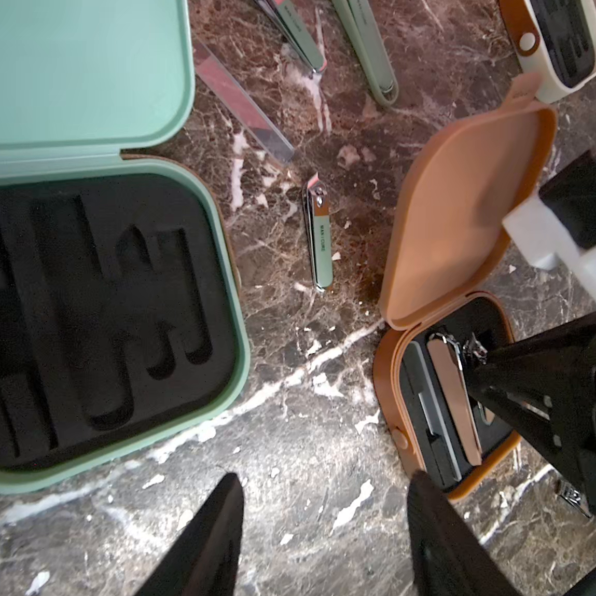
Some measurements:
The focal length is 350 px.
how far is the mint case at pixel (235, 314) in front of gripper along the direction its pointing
About 3.0 in, forward only.
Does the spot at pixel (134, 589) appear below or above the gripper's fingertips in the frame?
In the frame, the spot at pixel (134, 589) is below the gripper's fingertips.
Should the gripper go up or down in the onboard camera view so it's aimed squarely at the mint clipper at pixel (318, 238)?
Shift up, then it points at the mint clipper at pixel (318, 238).
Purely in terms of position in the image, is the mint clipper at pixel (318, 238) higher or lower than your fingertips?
The mint clipper at pixel (318, 238) is higher in the image.
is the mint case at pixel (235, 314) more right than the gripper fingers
No.
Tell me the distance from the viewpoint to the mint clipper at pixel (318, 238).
7.6 in, roughly.
